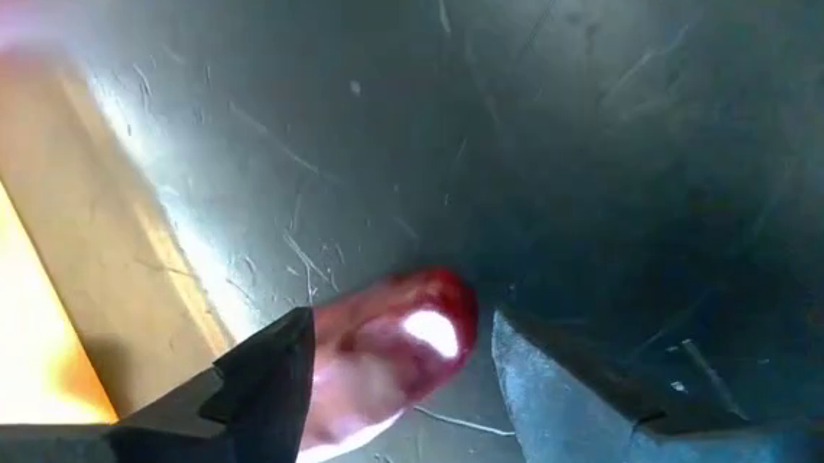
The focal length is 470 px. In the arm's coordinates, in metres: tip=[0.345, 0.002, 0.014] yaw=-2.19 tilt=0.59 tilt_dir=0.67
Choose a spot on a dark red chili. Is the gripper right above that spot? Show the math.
Dark red chili: pixel (401, 349)
Spot straight below the gripper: (421, 324)
Error right in the image ≈ -0.004 m
Error up in the image ≈ -0.007 m
Image right, in the arm's axes = (cos(yaw), sin(yaw)) = (cos(-2.19), sin(-2.19)) = (-0.580, -0.814)
Image up, in the arm's axes = (-sin(yaw), cos(yaw)) = (0.814, -0.580)
Move = error right × image right + error up × image up = -0.004 × (-0.580, -0.814) + (-0.007) × (0.814, -0.580) = (-0.003, 0.007) m
Goal = tip + move = (0.345, 0.002) + (-0.003, 0.007) = (0.342, 0.009) m
Distance to move = √((-0.003)² + 0.007²) = 0.008 m
Lined up (within 0.02 m)? 0.008 < 0.02, so yes
